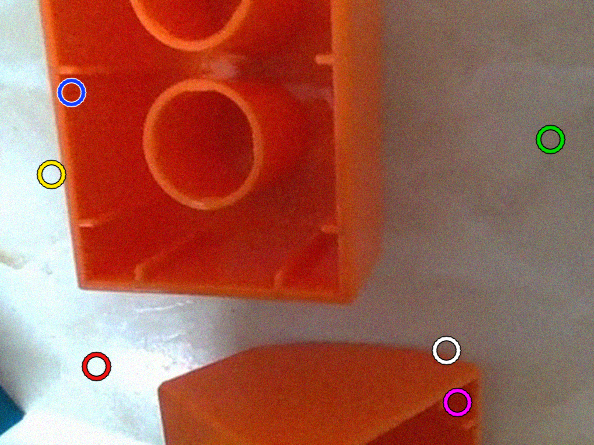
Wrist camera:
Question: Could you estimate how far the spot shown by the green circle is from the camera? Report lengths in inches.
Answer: 3.0

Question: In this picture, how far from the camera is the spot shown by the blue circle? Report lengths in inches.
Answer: 2.6

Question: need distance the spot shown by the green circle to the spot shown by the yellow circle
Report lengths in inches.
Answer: 2.8

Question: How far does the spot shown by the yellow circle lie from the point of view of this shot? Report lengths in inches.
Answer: 3.8

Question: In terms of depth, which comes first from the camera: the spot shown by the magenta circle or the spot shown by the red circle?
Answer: spot shown by the magenta circle

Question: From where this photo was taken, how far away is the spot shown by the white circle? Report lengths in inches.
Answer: 3.3

